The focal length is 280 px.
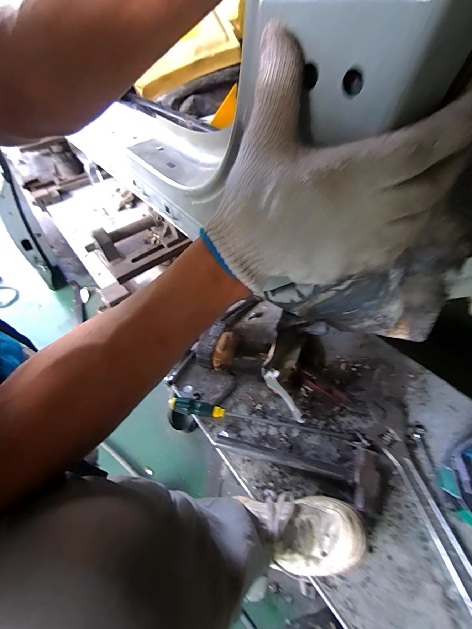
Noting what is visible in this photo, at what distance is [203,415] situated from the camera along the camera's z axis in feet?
2.117

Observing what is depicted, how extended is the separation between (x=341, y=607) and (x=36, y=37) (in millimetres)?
801

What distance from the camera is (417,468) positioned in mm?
561

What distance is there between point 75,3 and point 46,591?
38.7cm

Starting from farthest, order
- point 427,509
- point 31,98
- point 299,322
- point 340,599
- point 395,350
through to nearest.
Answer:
point 395,350
point 427,509
point 340,599
point 299,322
point 31,98

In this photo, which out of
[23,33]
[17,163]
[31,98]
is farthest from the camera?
[17,163]

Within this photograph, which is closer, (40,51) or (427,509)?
(40,51)

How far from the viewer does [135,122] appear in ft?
1.904

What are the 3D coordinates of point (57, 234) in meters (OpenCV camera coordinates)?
(-1.373, -0.611, 2.181)

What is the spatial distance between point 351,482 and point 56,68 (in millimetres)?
707

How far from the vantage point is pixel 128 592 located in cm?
13.7

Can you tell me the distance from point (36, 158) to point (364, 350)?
2342 millimetres

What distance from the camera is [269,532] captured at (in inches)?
17.37

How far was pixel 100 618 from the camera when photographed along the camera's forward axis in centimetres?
13.0

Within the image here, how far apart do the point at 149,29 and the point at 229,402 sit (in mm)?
629

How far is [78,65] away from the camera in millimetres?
246

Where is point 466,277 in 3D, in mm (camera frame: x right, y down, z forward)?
(282, -45, 347)

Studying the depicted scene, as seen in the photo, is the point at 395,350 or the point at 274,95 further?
the point at 395,350

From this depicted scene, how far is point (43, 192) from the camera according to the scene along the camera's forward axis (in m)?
1.453

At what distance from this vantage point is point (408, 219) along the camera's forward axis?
0.581ft

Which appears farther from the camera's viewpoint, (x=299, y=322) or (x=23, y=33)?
(x=299, y=322)

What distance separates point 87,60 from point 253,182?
206 mm

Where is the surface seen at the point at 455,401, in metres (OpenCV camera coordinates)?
(0.498, 0.198, 0.644)
